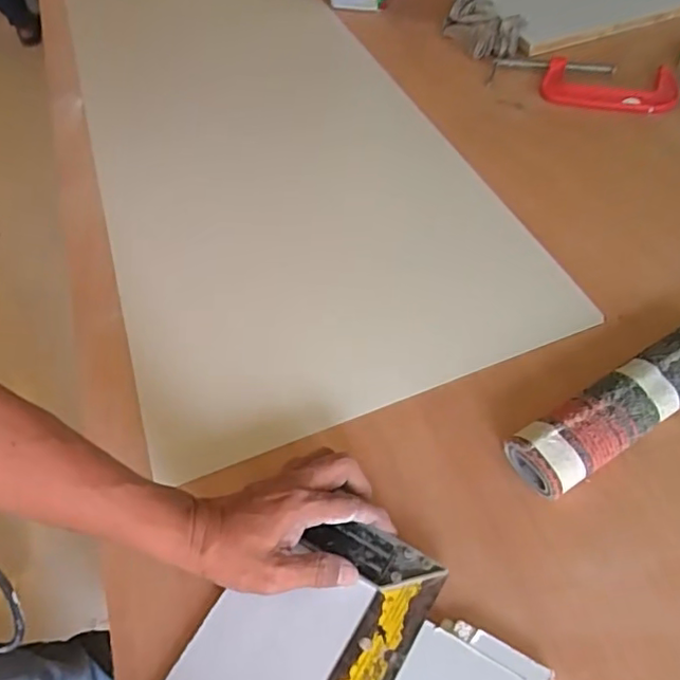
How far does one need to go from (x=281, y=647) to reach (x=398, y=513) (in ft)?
0.437

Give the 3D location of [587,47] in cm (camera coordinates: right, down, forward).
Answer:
(37.1, -43.9, 90.4)

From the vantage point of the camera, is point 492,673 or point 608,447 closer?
point 492,673

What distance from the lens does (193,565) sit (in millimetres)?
432

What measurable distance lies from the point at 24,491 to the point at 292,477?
18.1 centimetres

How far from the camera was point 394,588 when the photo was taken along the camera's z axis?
45.2 cm

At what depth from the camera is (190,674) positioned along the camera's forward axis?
1.435 feet

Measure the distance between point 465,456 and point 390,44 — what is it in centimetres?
77.3

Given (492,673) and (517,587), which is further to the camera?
(517,587)

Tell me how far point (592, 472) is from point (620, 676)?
144mm

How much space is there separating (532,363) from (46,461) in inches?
16.62

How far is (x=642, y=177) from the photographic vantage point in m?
0.715

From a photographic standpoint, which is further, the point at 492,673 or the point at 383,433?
the point at 383,433

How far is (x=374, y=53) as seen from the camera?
1.052 meters

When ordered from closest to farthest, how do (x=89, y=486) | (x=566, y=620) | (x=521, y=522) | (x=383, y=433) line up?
(x=89, y=486), (x=566, y=620), (x=521, y=522), (x=383, y=433)

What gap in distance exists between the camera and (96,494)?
401 millimetres

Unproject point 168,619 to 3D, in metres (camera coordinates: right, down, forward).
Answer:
(-0.130, 0.212, 0.463)

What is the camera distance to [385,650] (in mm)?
429

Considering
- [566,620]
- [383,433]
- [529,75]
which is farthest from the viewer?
[529,75]

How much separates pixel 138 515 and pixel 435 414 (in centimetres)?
27.4

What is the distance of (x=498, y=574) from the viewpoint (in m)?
0.471

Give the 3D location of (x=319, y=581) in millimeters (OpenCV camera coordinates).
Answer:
(-15, 176, 443)

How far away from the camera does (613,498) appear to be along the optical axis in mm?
496
